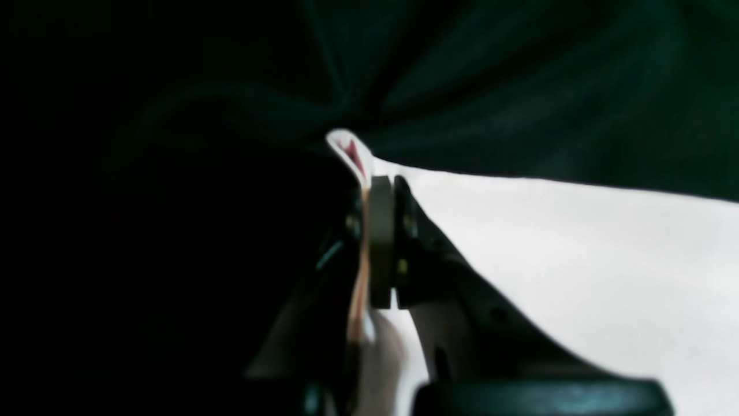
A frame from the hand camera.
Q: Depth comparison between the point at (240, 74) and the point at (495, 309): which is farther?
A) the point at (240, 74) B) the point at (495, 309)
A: A) the point at (240, 74)
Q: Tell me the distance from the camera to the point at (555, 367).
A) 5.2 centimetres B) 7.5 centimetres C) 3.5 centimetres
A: A) 5.2 centimetres
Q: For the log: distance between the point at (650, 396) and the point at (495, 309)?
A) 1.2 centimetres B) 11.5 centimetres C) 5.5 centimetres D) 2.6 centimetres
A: D) 2.6 centimetres
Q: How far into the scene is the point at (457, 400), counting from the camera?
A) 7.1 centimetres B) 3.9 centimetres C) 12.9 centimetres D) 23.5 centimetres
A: B) 3.9 centimetres
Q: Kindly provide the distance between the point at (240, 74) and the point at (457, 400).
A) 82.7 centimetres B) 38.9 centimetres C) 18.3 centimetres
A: C) 18.3 centimetres
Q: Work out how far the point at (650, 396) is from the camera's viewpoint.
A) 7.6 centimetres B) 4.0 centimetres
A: B) 4.0 centimetres
